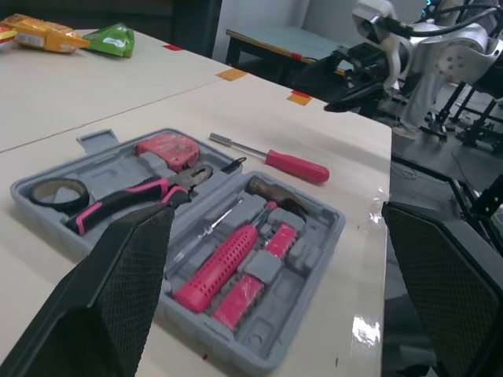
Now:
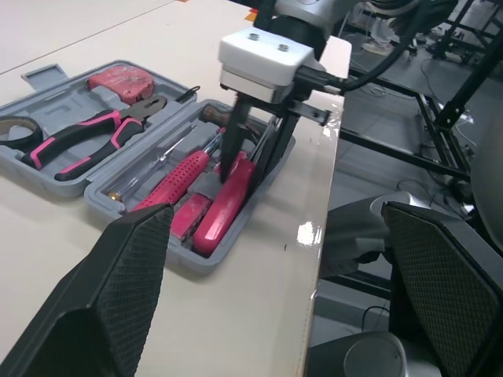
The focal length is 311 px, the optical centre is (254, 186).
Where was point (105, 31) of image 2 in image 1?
[159, 104]
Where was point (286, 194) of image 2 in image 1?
[342, 282]
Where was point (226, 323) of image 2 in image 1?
out of view
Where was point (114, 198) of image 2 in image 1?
hidden
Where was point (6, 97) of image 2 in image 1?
[59, 158]
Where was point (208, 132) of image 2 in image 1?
[256, 205]
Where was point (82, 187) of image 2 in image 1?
hidden
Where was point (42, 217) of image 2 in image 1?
hidden
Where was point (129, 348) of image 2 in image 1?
on the gripper
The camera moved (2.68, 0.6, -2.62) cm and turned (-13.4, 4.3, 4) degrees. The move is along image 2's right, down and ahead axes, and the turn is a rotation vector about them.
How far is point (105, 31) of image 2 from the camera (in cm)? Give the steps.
In image 1: (159, 104)
Lens distortion: small
Without the rotation = (159, 104) rotated by (13.4, -4.3, -4) degrees = (113, 25)
Shift in x = 113 − 105 = 8 px, too small to triangulate
Depth by eye ≈ 47.4 cm
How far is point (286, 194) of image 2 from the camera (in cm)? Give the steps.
In image 1: (342, 282)
Lens distortion: small
Without the rotation = (342, 282) rotated by (13.4, -4.3, -4) degrees = (318, 200)
Shift in x = 318 − 286 = 32 px
Pixels from centre = 318 − 254 = 64 px
Depth = (focal length × move right − pixels from centre × move ahead) ÷ shift = (311 × 2.68 − 64 × (-2.62)) ÷ 32 = (833.48 − (-167.68)) ÷ 32 = 1001.16 ÷ 32 = 31.3 cm
